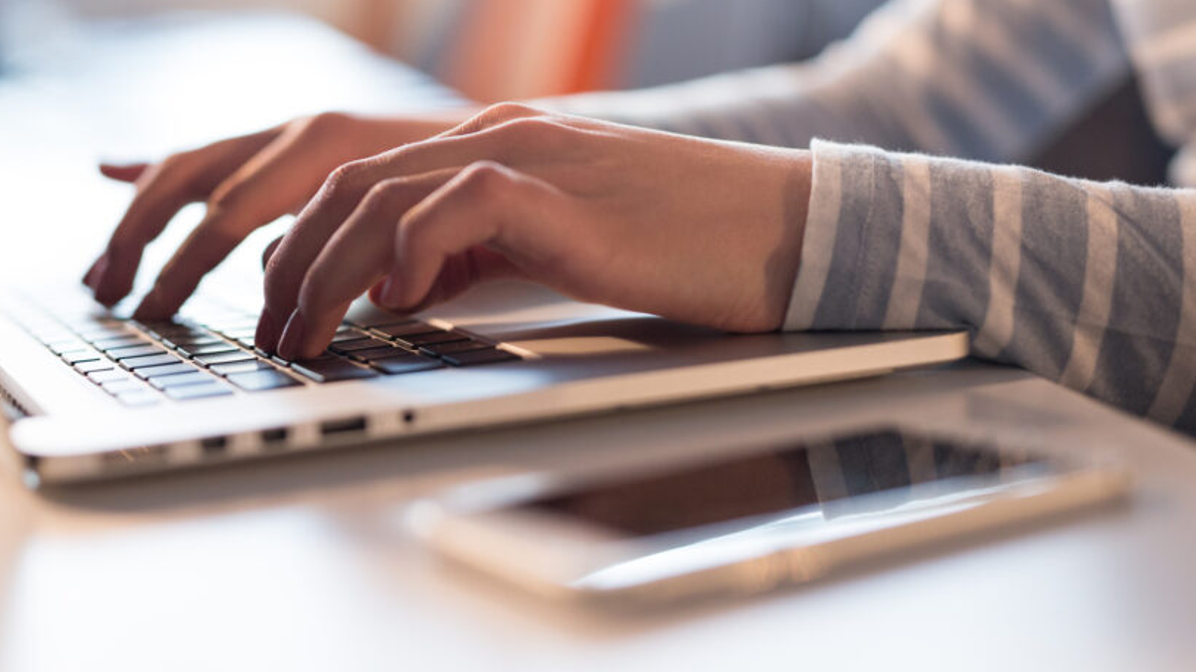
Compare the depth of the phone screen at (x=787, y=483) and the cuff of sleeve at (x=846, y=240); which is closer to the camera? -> The phone screen
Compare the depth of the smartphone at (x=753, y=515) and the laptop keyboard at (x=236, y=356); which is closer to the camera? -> The smartphone
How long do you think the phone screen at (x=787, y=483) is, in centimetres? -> 10.3 cm
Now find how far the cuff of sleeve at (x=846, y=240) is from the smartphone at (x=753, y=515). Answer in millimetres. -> 135 mm
